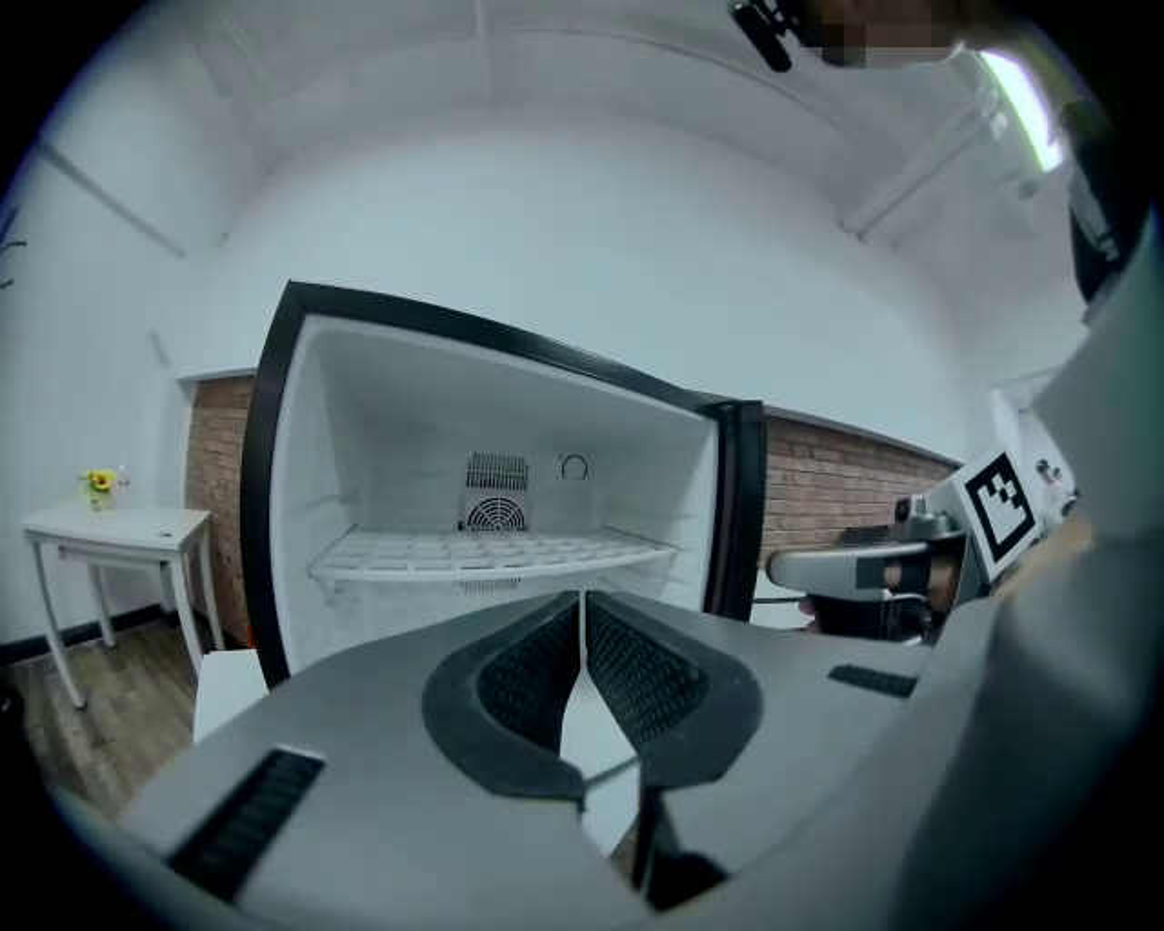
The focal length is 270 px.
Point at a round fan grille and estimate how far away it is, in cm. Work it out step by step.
Location: (495, 513)
Edges: (471, 514), (522, 514)
Size in the image = 522 − 471 = 51 px
True size ≈ 7.0 cm
Distance = focal length × true size / size in the image = 270 × 7.0 / 51 = 37.1 cm
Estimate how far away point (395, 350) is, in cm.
14.5
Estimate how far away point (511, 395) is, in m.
0.230
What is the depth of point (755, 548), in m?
0.268
